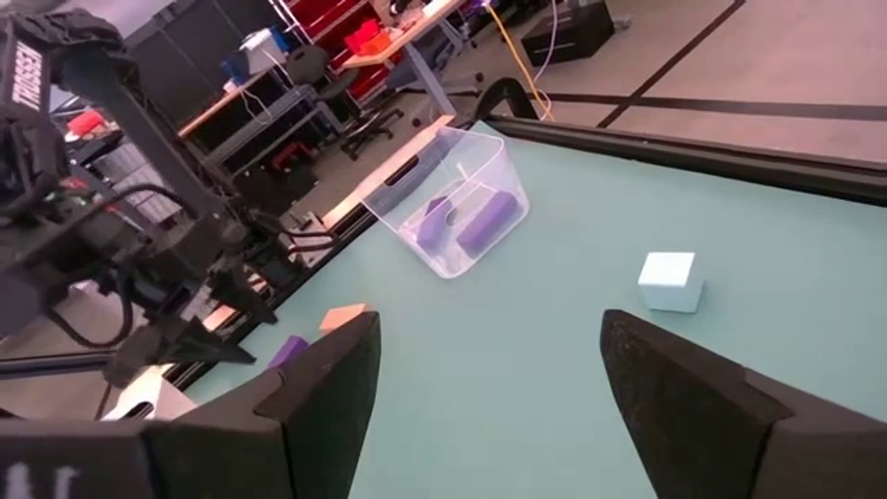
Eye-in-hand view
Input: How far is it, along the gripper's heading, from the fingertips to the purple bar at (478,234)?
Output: 33.3 centimeters.
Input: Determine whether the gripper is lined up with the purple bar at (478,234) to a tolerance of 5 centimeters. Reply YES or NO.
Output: NO.
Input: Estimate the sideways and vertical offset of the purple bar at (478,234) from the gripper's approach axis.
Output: 2.3 centimeters to the right, 8.7 centimeters down.
